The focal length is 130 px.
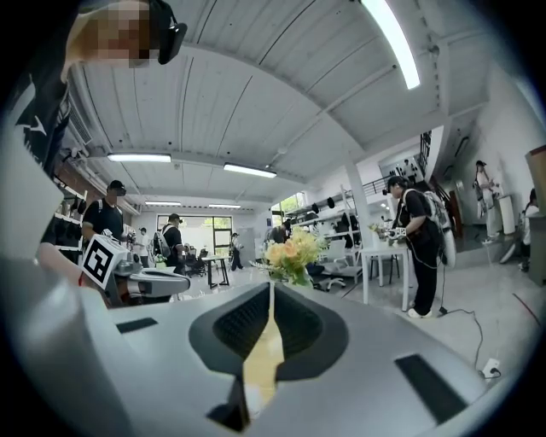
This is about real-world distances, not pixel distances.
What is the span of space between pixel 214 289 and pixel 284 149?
341.2cm

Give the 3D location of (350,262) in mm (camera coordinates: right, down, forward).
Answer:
(1511, 869, 2322)

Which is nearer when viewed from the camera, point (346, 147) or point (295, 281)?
point (295, 281)

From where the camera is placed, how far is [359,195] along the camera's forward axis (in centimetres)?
252.2

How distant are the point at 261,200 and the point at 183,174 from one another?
2785 mm

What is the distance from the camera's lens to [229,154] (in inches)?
95.86

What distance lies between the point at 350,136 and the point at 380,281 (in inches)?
103.31

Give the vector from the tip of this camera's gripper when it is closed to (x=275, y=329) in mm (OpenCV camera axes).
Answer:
(8, 306, 235)

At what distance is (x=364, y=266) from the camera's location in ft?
4.467

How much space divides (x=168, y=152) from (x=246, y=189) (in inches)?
99.67

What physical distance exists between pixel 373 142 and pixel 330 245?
2.479 meters

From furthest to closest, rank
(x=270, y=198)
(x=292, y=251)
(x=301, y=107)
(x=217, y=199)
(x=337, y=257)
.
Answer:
(x=270, y=198), (x=217, y=199), (x=337, y=257), (x=301, y=107), (x=292, y=251)

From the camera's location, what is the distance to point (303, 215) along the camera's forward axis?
3.510 m

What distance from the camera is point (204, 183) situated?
3418 mm

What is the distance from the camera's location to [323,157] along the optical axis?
2873 millimetres

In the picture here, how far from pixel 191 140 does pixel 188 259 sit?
410.1 centimetres

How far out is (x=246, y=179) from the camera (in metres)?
3.577

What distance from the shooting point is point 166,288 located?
15.3 centimetres

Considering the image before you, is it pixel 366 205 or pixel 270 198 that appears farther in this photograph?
pixel 270 198

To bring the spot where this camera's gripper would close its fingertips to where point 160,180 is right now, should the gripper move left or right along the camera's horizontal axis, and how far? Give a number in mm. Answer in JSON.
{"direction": "left", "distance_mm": 3112}

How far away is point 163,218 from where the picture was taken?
3927 millimetres

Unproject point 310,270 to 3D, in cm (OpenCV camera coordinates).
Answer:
(58.3, 85.1, 200.2)

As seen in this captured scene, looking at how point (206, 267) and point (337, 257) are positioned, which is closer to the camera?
point (337, 257)

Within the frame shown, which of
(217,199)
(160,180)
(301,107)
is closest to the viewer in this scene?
(301,107)

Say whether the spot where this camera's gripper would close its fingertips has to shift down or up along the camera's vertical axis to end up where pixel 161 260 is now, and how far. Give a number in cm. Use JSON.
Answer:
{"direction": "down", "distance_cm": 41.6}

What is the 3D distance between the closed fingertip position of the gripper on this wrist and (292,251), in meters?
0.173

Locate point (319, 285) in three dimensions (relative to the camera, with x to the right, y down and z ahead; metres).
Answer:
(0.833, 1.256, 2.219)
